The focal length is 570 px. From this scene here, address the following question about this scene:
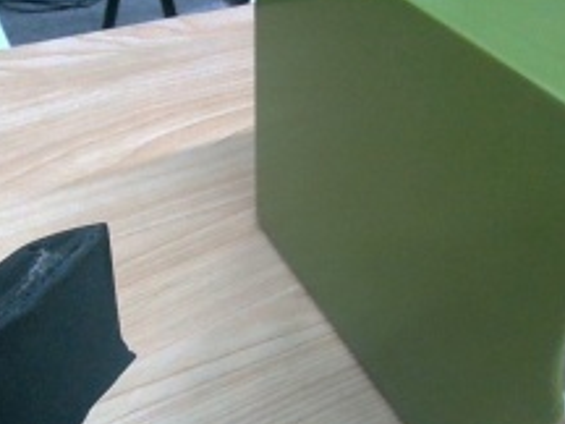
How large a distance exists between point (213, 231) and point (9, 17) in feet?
5.60

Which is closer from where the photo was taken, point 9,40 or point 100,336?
point 100,336

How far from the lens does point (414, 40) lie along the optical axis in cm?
12.3

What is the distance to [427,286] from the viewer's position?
0.476 feet

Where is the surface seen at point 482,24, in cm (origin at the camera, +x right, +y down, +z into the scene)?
(4.1, -3.8, 11.4)

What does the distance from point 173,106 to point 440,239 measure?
8.51 inches

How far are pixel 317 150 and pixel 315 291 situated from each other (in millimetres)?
62

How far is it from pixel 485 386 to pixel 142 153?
8.03 inches

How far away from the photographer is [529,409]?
0.12 meters

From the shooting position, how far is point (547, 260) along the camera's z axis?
4.13 inches

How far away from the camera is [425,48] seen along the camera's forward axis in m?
0.12

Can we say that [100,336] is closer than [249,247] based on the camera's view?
Yes

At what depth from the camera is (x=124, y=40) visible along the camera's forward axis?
1.204 feet

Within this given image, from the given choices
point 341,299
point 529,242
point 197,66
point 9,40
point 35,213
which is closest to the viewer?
point 529,242

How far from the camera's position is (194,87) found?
13.03 inches

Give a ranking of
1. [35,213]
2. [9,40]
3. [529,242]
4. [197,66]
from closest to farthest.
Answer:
[529,242], [35,213], [197,66], [9,40]

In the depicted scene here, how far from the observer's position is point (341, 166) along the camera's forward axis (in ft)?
0.55

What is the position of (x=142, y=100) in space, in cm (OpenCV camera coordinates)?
(-7.5, -6.0, 31.8)

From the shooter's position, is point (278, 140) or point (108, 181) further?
point (108, 181)

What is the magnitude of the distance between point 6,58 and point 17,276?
312mm

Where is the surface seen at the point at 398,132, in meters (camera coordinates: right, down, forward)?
(0.029, -0.019, 0.138)

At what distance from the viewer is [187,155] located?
0.937ft

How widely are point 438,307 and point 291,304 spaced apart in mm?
85
